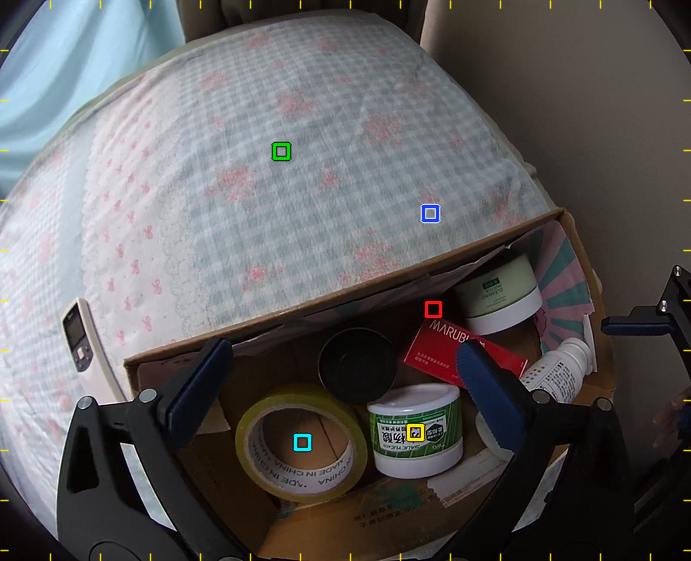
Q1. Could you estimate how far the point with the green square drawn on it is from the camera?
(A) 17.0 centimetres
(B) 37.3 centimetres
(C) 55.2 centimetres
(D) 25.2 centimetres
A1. D

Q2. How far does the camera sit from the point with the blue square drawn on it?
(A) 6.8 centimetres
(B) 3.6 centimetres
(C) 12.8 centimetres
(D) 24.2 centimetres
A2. D

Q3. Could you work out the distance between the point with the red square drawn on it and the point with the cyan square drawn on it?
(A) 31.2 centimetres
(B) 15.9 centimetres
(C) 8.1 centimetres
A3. B

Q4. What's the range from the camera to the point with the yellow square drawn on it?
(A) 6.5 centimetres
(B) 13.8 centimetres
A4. B

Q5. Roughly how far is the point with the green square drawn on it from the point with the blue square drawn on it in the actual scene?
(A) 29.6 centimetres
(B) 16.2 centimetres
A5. B

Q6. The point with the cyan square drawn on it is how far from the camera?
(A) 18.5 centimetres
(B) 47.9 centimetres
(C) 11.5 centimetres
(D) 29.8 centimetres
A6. A

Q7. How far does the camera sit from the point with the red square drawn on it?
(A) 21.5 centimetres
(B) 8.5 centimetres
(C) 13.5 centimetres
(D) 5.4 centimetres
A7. A

